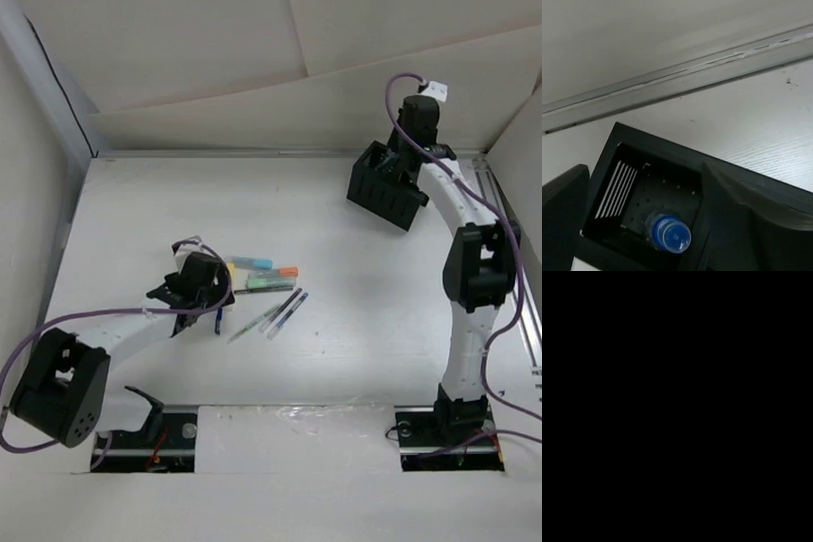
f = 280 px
how much further forward from fingertips to the black organiser box at (640, 147) -> Close to 4.8 centimeters.
Please tell me the depth of the blue marker at (669, 233) as seen from the camera. -> Around 18.1 centimeters.
Need the left-right offset of the blue marker at (669, 233) wrt the fingertips. -> Should be 1.5 centimeters to the right.
How much lateral travel brings the tool tip in line with the black organiser box at (640, 147)? -> My estimate is 0.6 centimeters to the left.
